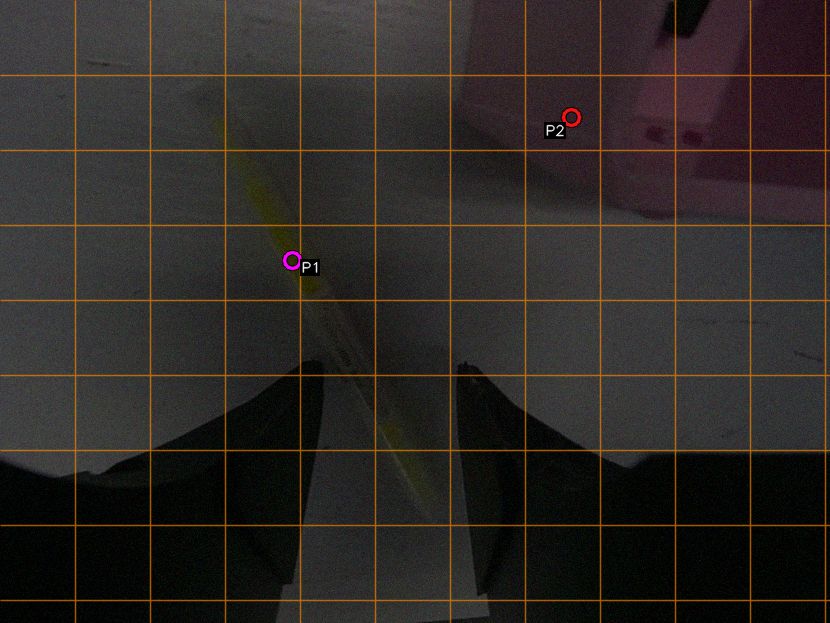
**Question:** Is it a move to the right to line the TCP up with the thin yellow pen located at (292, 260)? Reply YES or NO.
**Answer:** NO.

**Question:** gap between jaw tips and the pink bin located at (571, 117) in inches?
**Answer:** Roughly 3.8 inches.

